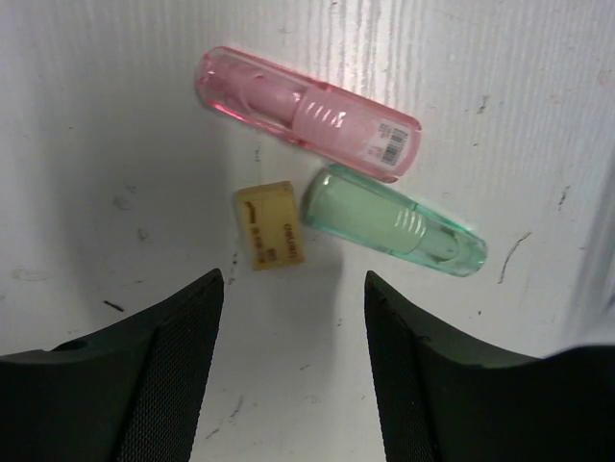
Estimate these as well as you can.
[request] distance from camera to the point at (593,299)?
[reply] About 19.5 centimeters from the camera.
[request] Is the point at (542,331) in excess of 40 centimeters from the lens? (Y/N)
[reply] N
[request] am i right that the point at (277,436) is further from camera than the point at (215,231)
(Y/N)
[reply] Y
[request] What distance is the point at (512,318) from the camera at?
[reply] Depth: 19.4 centimeters.
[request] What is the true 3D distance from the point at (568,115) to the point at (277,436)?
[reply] Estimated: 21.1 centimeters.
